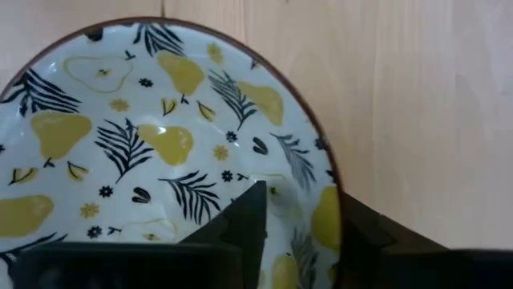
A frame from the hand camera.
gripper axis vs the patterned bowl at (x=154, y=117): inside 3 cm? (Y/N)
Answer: N
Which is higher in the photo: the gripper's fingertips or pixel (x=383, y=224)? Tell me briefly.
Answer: In the photo, the gripper's fingertips appear higher than pixel (x=383, y=224).
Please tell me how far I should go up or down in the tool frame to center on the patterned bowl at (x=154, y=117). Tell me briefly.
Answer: You'd move 1.1 in up.
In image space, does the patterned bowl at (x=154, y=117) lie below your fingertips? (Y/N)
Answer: N.
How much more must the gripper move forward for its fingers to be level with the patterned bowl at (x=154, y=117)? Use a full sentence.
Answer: The fingertips would draw even with the patterned bowl at (x=154, y=117) after a forward move of 0.7 in.
